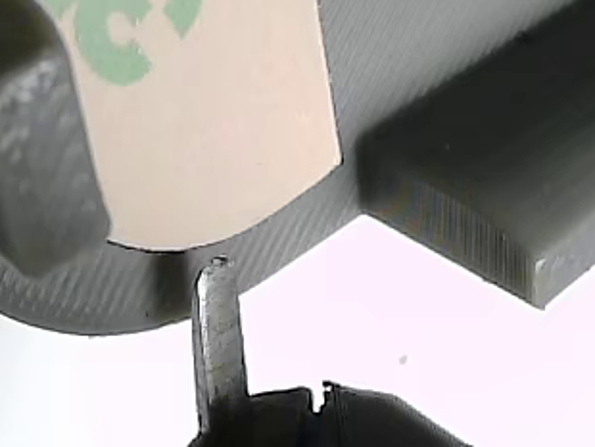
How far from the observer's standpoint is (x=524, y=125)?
121 mm

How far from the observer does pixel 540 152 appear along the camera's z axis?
0.12 meters

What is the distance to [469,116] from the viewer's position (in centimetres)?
12.2

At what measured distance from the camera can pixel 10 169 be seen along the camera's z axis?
0.218ft

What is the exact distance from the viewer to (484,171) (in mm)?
117

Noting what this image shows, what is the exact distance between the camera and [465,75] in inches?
4.98

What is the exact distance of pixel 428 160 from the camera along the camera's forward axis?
118mm
